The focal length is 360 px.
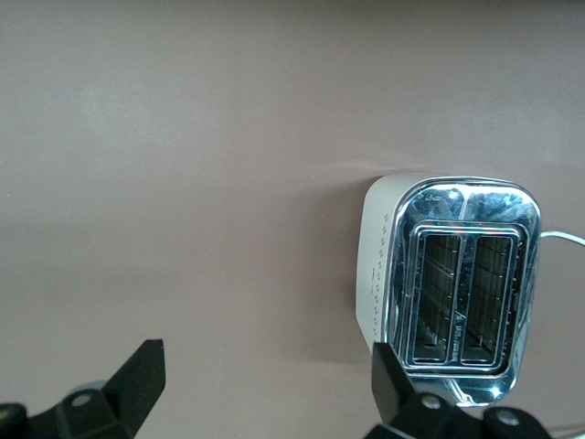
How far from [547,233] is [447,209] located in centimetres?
30.5

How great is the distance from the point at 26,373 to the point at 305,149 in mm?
567

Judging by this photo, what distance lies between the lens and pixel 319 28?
1.605 feet

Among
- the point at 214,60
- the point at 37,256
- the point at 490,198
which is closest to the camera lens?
the point at 490,198

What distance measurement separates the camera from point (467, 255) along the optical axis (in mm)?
351

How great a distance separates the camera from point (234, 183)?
52.0cm

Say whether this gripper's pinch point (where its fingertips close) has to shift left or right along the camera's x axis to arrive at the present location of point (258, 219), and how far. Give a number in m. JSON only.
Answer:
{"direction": "left", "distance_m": 0.044}

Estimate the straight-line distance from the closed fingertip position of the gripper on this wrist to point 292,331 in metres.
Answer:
0.41

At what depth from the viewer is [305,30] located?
0.49 metres

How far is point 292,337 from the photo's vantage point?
558 millimetres

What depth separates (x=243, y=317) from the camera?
552mm

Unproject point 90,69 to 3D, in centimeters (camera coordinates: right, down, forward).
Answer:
(-28.7, -21.4, 49.3)

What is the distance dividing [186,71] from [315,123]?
19.6 cm

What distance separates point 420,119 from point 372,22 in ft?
0.49

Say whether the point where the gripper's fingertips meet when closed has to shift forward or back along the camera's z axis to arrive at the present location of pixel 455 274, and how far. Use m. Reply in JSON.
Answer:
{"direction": "forward", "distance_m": 0.195}

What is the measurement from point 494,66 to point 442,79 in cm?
7.6

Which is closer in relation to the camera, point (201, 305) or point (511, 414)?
point (511, 414)

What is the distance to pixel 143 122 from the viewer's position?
1.658ft

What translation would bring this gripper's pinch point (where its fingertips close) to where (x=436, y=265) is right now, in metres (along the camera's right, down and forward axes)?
(0.170, -0.010, 0.233)

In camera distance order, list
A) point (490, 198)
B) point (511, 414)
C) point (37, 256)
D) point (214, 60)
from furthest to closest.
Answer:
point (37, 256)
point (214, 60)
point (490, 198)
point (511, 414)

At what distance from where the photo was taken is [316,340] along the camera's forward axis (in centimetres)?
55.9

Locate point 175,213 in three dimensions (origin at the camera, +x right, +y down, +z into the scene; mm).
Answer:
(-178, -11, 526)

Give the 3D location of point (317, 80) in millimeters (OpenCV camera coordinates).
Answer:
(32, -199, 499)

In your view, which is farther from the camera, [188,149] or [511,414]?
[188,149]

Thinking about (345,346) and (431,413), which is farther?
(345,346)

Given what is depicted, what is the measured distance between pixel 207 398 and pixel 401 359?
35.4 centimetres

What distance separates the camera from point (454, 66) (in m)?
0.50
